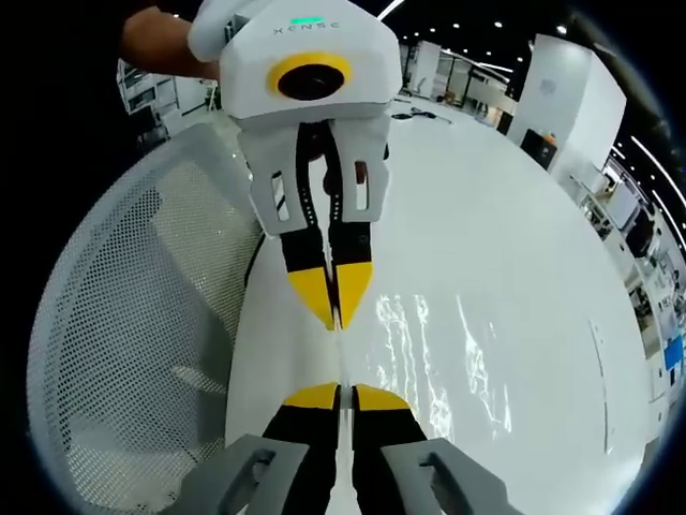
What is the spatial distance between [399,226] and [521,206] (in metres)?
0.396

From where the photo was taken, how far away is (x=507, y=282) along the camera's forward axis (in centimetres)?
26.8

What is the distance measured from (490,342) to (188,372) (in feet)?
1.035

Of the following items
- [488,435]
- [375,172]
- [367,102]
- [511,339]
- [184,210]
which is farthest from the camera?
[511,339]

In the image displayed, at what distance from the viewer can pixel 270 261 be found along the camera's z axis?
0.824ft

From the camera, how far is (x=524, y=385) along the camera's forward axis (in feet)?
0.598

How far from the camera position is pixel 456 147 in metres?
0.570

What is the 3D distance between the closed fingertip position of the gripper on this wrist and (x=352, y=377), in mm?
68

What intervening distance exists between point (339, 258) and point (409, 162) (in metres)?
0.411

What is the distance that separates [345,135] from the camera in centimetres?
10.7

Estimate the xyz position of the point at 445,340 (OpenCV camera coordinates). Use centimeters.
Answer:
(10.6, 6.6, 21.4)

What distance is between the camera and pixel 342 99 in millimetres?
82

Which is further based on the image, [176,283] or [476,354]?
[476,354]

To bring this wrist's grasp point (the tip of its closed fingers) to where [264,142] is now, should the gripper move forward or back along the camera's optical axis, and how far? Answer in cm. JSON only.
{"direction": "back", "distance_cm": 2.3}

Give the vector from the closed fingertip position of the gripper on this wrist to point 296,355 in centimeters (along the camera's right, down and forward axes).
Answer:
(-5.4, 1.6, 6.7)

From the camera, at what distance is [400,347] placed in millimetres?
207

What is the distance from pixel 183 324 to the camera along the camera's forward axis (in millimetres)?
173

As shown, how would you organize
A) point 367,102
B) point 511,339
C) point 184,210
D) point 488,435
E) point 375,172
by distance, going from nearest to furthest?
point 367,102, point 375,172, point 488,435, point 184,210, point 511,339

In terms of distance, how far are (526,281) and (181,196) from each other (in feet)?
1.580

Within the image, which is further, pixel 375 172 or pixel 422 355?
pixel 422 355

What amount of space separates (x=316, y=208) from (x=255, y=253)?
0.109 metres

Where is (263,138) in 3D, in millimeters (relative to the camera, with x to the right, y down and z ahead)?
(-44, -76, 103)

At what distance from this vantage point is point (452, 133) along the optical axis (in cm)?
68.2

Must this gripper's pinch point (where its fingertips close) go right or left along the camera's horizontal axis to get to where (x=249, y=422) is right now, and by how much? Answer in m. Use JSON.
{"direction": "left", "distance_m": 0.091}

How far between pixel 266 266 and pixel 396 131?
0.584 m

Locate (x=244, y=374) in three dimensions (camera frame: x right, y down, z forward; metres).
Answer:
(-0.088, 0.088, 0.177)

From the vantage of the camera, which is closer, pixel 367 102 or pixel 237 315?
pixel 367 102
